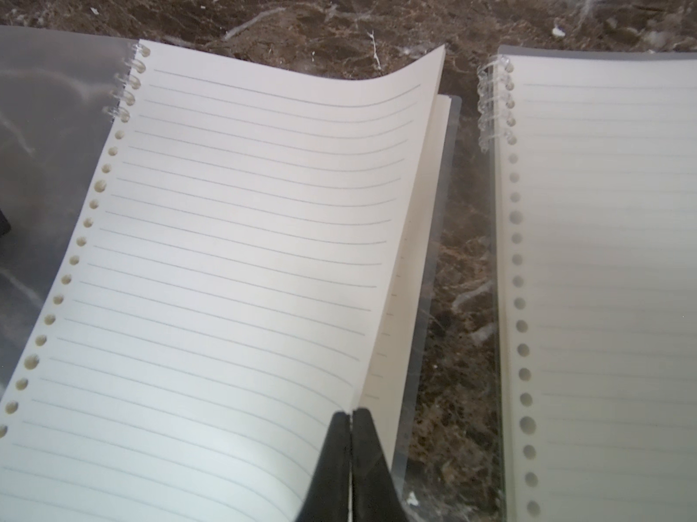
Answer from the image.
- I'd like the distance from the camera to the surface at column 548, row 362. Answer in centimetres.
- 12.7 cm
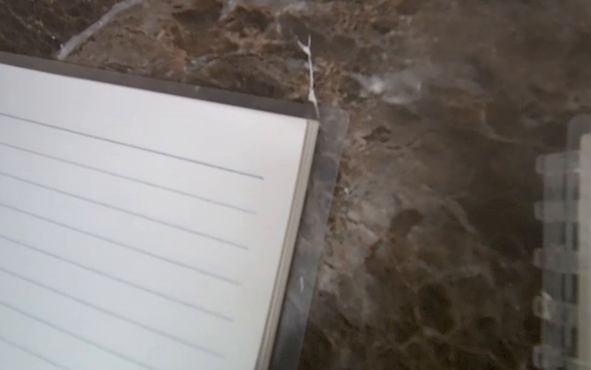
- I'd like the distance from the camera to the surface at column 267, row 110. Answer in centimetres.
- 11.3 cm
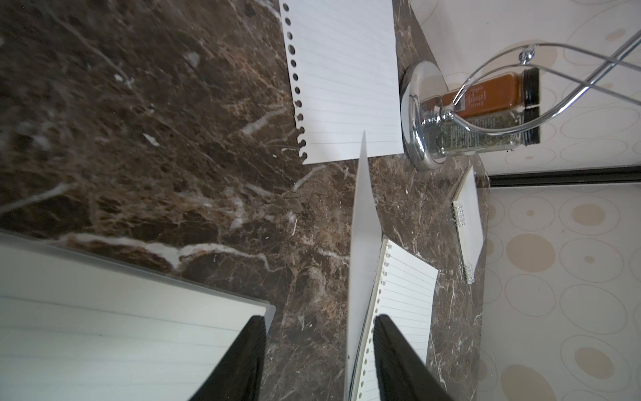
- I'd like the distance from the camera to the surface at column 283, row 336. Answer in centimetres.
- 16.7 cm
